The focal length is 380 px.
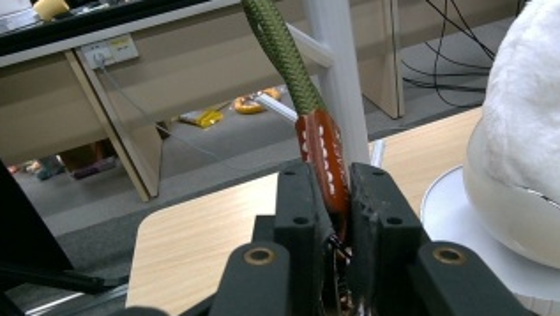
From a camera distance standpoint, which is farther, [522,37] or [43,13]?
[43,13]

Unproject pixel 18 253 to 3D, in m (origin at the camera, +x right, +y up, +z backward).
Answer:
(-0.782, -0.287, -1.171)

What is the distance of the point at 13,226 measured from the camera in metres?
1.14

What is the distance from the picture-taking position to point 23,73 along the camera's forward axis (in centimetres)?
129.4

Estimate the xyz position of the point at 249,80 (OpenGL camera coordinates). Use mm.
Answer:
(-112, 296, -1476)

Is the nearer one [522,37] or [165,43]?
[522,37]

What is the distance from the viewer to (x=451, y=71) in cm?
201.1

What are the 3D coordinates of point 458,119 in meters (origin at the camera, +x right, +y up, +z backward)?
(0.219, 0.048, -0.459)

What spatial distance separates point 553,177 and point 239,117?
1.99 metres

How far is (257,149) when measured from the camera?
71.06 inches

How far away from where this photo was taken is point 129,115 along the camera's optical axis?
4.718 feet

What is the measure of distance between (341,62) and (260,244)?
123mm

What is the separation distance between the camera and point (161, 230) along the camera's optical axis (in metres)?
0.41

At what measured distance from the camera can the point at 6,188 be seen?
3.569 feet

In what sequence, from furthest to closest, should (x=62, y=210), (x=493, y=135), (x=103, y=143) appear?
1. (x=103, y=143)
2. (x=62, y=210)
3. (x=493, y=135)

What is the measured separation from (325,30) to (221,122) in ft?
6.56

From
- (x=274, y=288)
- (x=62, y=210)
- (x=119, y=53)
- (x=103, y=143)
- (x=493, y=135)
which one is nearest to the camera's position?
(x=274, y=288)

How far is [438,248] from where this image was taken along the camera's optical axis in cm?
7.1

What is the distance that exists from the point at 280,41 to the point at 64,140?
1528mm

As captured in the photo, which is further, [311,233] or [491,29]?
[491,29]

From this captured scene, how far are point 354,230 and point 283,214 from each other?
0.02 metres

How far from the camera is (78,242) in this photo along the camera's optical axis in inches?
58.65

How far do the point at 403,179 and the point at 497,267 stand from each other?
14.3 centimetres
